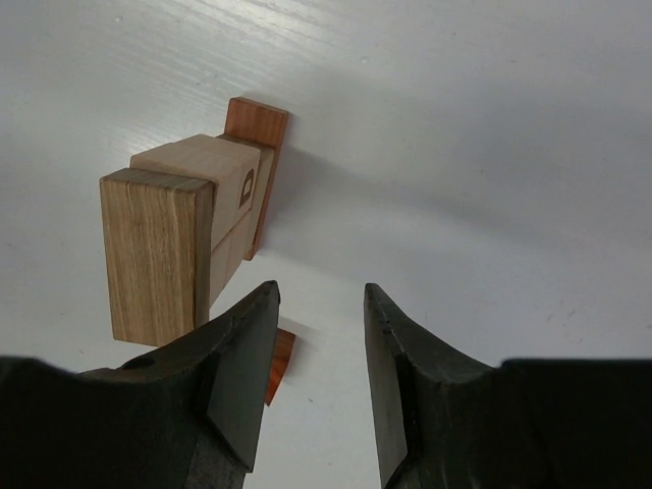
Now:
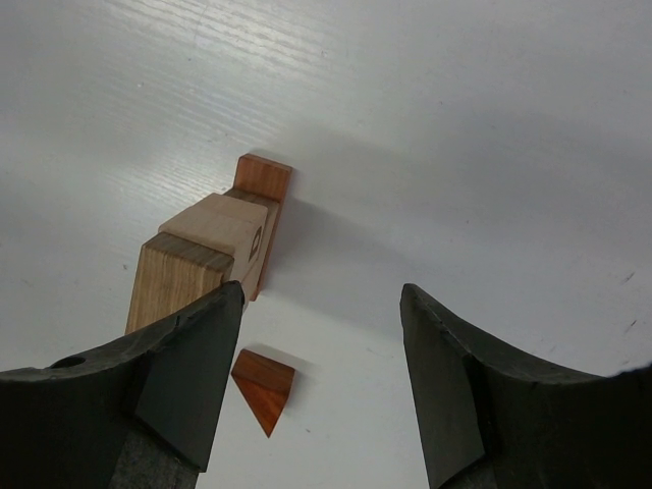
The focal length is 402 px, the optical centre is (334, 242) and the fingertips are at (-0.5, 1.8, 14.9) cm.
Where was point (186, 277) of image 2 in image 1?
[157, 207]
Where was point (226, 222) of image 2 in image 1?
[211, 157]
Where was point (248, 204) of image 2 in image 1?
[238, 145]
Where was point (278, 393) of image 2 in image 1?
[278, 359]
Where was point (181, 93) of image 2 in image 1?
[164, 28]
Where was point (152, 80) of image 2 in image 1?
[131, 14]
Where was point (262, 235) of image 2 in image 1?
[255, 181]
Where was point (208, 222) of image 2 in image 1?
[189, 156]
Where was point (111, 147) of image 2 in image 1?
[90, 92]
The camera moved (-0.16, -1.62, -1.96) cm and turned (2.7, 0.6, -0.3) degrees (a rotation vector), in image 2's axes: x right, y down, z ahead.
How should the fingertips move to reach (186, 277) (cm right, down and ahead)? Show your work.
In image 1: (157, 207)
Lens distortion: small
With the camera's turn undone = (157, 207) rotated by (-2.7, -0.6, 0.3) degrees = (153, 225)
Shift in y = 225 - 277 = -52 px
Pixels from centre = 225 - 242 = -17 px
Depth = (focal length * move down - pixels from centre * move ahead) / shift = (402 * (-1.62) - (-17) * (-1.96)) / (-52) = (-651.24 - 33.32) / (-52) = -684.56 / (-52) = 13.2 cm
Right of the camera = (x - centre x) * depth / focal length = (186 - 334) * 13.2 / 402 = -4.9 cm
Down from the camera = (y - centre y) * depth / focal length = (277 - 242) * 13.2 / 402 = 1.1 cm
Offset = (right, down, depth) - fingertips = (-4.9, 1.1, 13.2) - (-0.5, 1.8, 14.9) = (-4.4, -0.7, -1.7) cm
Would the fingertips close on that exact spot? maybe
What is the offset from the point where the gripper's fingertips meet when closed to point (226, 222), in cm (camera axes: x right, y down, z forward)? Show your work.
In image 1: (211, 157)
Lens distortion: small
With the camera's turn undone = (211, 157) rotated by (-2.7, -0.6, 0.3) degrees = (208, 176)
Shift in y = 176 - 222 = -46 px
Pixels from centre = 176 - 242 = -66 px
Depth = (focal length * move down - pixels from centre * move ahead) / shift = (402 * (-1.62) - (-66) * (-1.96)) / (-46) = (-651.24 - 129.36) / (-46) = -780.6 / (-46) = 17.0 cm
Right of the camera = (x - centre x) * depth / focal length = (226 - 334) * 17.0 / 402 = -4.6 cm
Down from the camera = (y - centre y) * depth / focal length = (222 - 242) * 17.0 / 402 = -0.8 cm
Offset = (right, down, depth) - fingertips = (-4.6, -0.8, 17.0) - (-0.5, 1.8, 14.9) = (-4.1, -2.6, 2.1) cm
Would the fingertips close on that exact spot? no
